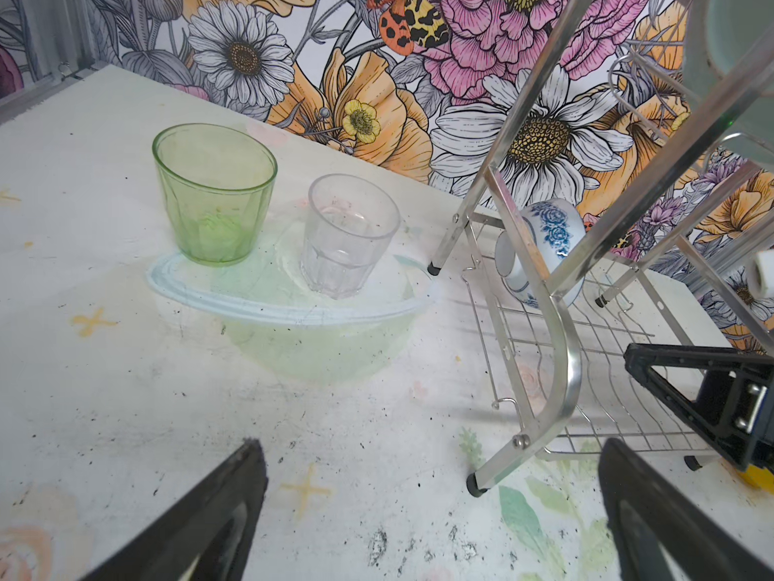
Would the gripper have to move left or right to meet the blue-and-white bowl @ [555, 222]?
Right.

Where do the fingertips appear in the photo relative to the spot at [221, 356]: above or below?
Below.

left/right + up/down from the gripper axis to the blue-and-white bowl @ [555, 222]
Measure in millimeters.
Right: 121 mm and down: 24 mm.

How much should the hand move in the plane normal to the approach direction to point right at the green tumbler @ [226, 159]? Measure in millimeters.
Left: 181 mm and up: 32 mm.

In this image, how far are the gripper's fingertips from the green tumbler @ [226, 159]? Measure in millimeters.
311 mm.

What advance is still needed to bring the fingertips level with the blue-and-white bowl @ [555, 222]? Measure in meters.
0.250 m.

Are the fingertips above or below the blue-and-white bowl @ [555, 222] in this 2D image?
Below.

